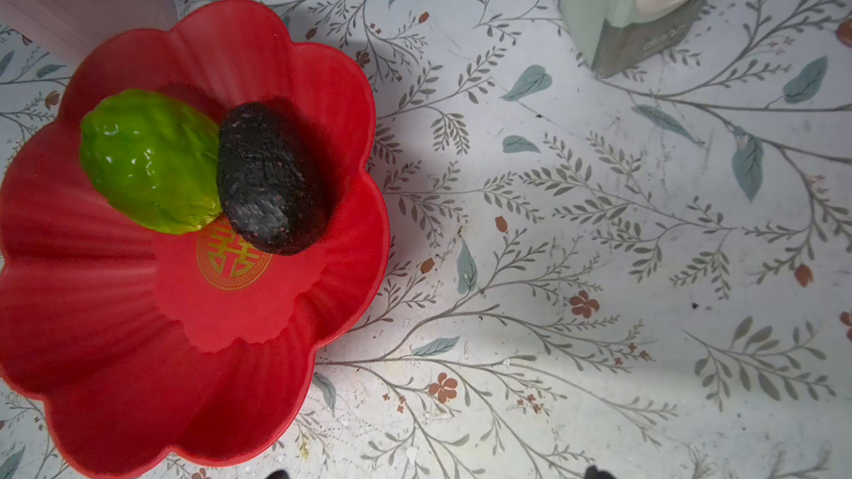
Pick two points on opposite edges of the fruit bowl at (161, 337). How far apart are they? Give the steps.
Real size ~ 24.2 cm
Edges: (54, 439), (316, 44)
Size in the image = sqrt((316 - 54)**2 + (439 - 44)**2) = 474 px
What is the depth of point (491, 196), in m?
0.217
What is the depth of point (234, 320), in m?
0.233
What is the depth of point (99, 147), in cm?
18.4
